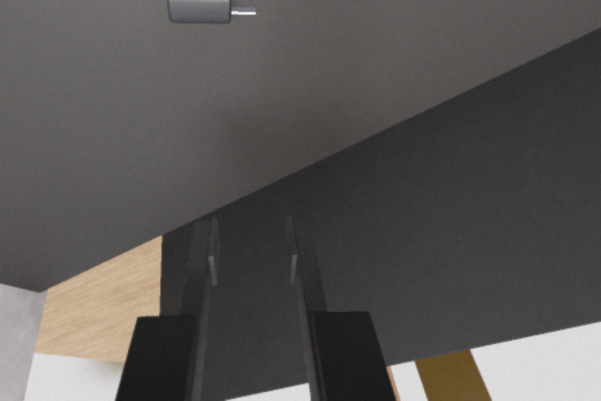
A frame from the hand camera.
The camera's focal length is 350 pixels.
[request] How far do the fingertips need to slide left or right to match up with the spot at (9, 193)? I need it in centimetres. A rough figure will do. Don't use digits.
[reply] Twenty-six centimetres left.
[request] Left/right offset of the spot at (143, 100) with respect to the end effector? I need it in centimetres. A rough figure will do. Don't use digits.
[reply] Nine centimetres left.
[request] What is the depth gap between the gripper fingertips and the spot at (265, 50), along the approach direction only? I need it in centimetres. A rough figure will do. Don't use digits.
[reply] Eighteen centimetres.
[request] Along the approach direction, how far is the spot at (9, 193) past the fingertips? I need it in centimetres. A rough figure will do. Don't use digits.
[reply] Twenty centimetres.
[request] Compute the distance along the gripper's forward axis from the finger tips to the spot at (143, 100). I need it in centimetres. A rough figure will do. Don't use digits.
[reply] Eighteen centimetres.
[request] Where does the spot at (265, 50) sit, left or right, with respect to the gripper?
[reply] Right.
